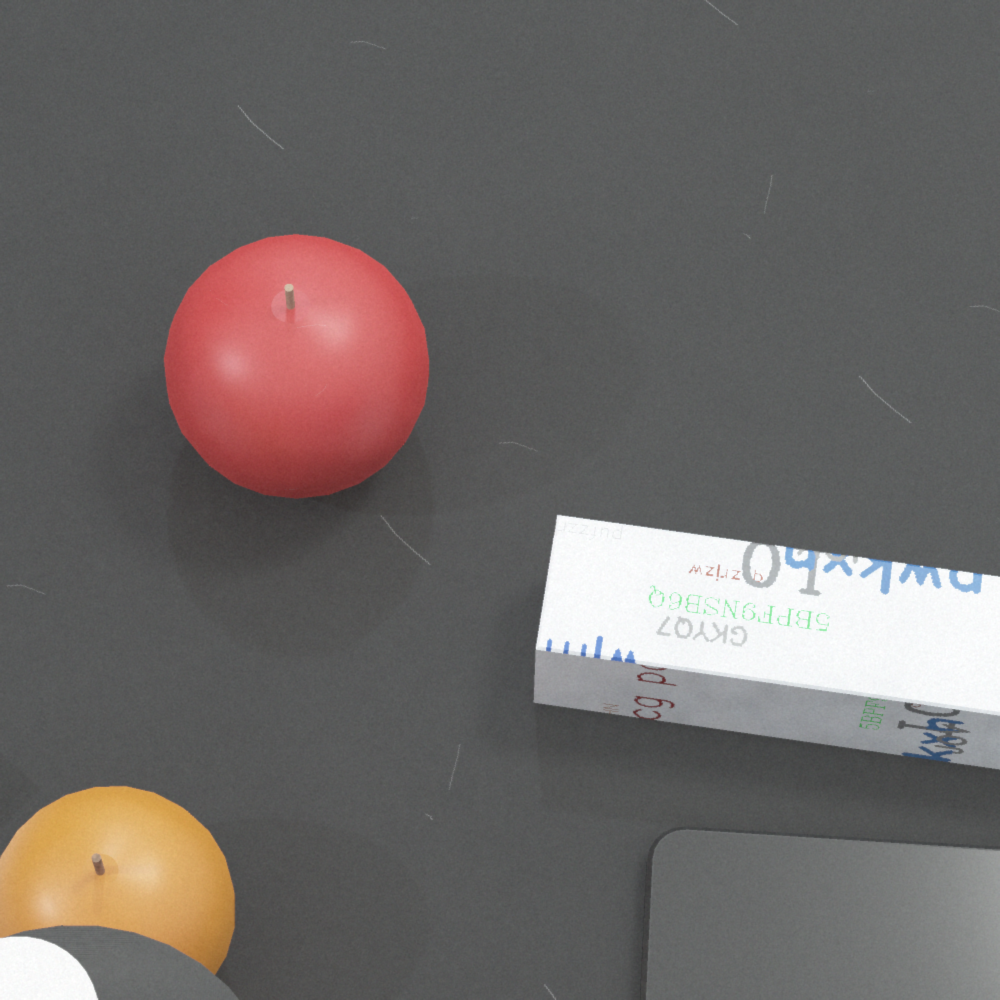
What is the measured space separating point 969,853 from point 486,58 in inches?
12.03

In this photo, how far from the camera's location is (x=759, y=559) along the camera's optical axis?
2.971ft

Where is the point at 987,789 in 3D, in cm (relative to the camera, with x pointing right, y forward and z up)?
(14.0, 91.8, -8.3)

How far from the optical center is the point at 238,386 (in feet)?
2.962

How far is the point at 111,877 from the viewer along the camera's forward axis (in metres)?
0.840

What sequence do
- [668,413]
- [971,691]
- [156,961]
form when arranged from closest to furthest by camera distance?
[156,961] < [971,691] < [668,413]

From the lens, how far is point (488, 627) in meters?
0.939

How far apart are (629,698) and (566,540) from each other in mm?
49

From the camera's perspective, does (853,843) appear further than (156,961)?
Yes

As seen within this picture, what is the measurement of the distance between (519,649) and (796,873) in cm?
10.6

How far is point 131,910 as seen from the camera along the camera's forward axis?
83.7 cm

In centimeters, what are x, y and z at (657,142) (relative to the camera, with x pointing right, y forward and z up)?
(5.0, 101.4, 11.3)

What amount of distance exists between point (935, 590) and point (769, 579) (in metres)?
0.047

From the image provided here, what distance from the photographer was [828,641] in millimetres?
894

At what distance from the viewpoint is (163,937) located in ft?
2.756

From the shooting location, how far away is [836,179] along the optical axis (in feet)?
3.310

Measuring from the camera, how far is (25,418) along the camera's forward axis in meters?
0.969

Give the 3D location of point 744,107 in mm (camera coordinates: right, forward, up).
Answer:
(78, 1021, 125)

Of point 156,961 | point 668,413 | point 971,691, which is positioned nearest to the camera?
point 156,961

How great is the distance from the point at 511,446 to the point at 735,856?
14.8 cm

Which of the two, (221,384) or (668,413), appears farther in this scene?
(668,413)

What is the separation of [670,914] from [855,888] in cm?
5.3
